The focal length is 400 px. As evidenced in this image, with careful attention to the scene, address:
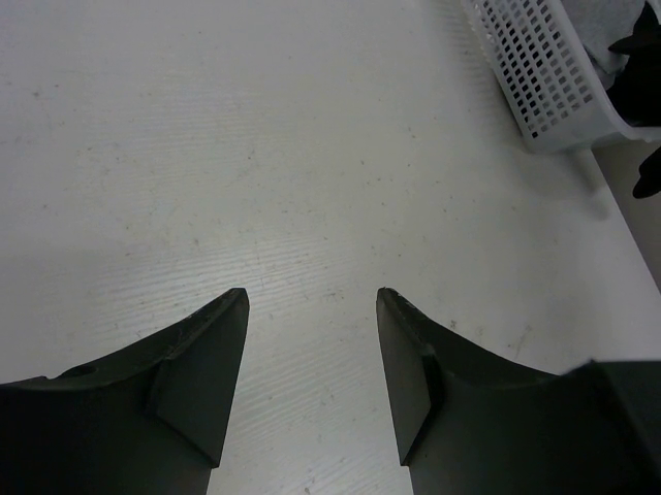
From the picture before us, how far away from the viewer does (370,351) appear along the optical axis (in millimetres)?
297

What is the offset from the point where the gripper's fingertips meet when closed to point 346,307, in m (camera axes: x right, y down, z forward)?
(0.022, 0.024, 0.149)

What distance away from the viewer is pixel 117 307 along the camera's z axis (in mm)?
229

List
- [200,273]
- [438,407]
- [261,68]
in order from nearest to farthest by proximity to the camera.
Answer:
1. [438,407]
2. [200,273]
3. [261,68]

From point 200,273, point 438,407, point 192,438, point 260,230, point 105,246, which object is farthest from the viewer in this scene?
point 260,230

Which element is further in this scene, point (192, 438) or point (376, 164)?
point (376, 164)

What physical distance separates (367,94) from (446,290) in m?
0.195

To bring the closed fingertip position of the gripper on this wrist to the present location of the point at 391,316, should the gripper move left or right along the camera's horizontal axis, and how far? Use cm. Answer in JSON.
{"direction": "right", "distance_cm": 2.5}

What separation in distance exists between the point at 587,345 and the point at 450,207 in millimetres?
215

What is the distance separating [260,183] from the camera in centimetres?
29.6

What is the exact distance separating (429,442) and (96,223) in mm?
228

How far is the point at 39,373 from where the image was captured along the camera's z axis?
8.01 inches

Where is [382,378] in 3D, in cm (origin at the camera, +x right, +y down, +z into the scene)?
(4.4, 9.3, 29.5)

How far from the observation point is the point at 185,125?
0.282 metres

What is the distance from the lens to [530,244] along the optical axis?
425 millimetres

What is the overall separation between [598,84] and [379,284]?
28.8cm

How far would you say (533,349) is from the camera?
380mm

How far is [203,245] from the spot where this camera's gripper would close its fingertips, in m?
0.136

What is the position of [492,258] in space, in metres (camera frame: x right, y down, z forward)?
(0.165, 0.005, 0.390)

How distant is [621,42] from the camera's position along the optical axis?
0.403 m

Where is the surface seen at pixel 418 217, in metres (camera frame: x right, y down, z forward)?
(0.086, -0.032, 0.360)

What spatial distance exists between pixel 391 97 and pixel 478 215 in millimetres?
144

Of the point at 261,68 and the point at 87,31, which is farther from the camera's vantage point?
the point at 261,68

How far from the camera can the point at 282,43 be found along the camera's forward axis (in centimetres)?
34.7

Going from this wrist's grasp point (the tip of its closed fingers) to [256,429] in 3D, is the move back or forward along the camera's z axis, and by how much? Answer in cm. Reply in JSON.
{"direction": "forward", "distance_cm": 9.5}

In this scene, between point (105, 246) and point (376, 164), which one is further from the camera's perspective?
point (376, 164)

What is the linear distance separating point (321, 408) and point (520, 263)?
26.3 centimetres
